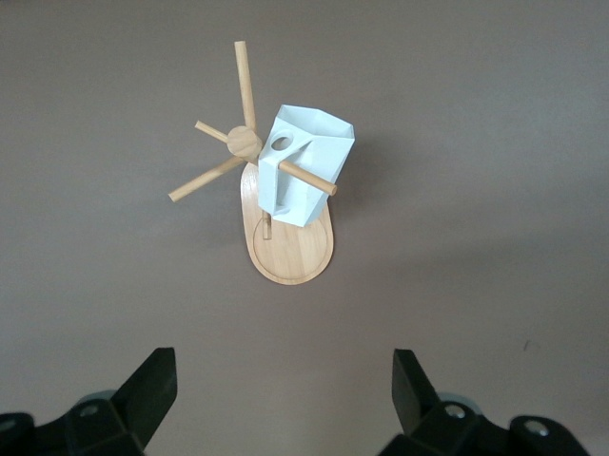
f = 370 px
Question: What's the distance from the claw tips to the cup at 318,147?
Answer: It's 0.200 metres.

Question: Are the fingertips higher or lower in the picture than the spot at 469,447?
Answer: In the picture, the fingertips appear higher than the spot at 469,447.

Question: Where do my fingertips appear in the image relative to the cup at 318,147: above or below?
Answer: In the image, the fingertips are below the cup at 318,147.

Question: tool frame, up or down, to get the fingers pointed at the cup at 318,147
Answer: You'd move up.

